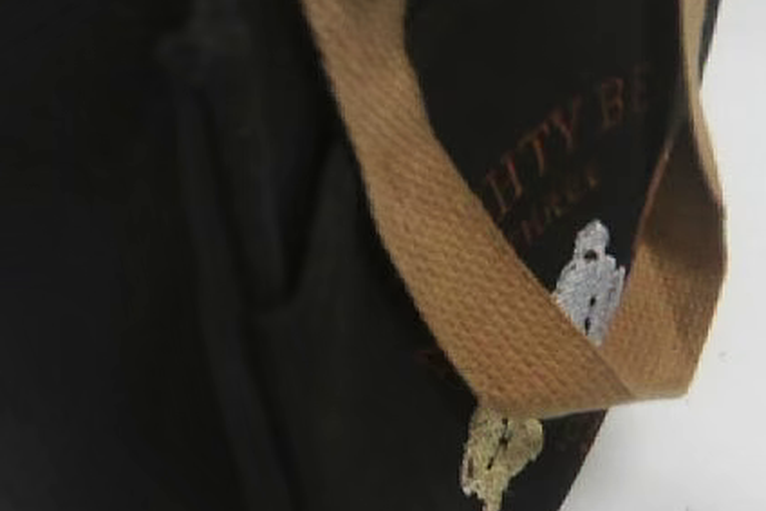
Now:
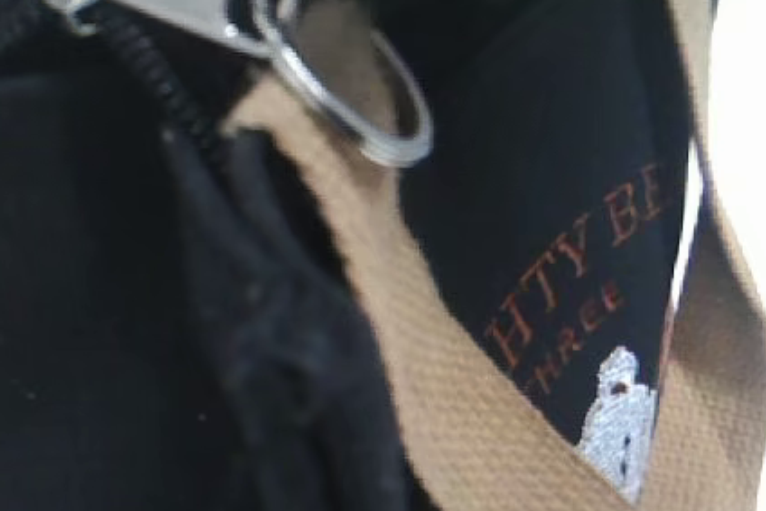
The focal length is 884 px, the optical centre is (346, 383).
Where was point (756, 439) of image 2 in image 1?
[707, 315]
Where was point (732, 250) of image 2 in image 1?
[704, 157]
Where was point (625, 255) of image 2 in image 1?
[610, 141]
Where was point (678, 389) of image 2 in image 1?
[643, 269]
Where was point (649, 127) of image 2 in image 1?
[634, 26]
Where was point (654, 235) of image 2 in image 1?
[637, 130]
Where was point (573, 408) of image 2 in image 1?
[550, 263]
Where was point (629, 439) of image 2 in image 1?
[594, 301]
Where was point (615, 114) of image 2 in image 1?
[603, 9]
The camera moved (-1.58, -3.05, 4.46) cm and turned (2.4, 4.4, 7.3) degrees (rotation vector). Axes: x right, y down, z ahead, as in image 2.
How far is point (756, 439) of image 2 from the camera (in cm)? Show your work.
In image 1: (707, 315)
Lens distortion: small
Corrected for the turn = (707, 315) rotated by (-2.4, -4.4, -7.3) degrees = (620, 314)
Disparity in x = 620 - 756 = -136 px
Pixels from centre = 620 - 346 = 274 px
Depth = (focal length * move right - pixels from centre * move ahead) / disparity = (884 * (-1.58) - 274 * 4.46) / (-136) = (-1396.72 - 1222.04) / (-136) = -2618.76 / (-136) = 19.3 cm
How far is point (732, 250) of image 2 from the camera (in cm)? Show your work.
In image 1: (704, 157)
Lens distortion: small
Corrected for the turn = (704, 157) rotated by (-2.4, -4.4, -7.3) degrees = (596, 164)
Disparity in x = 596 - 732 = -136 px
Pixels from centre = 596 - 346 = 250 px
Depth = (focal length * move right - pixels from centre * move ahead) / disparity = (884 * (-1.58) - 250 * 4.46) / (-136) = (-1396.72 - 1115) / (-136) = -2511.72 / (-136) = 18.5 cm
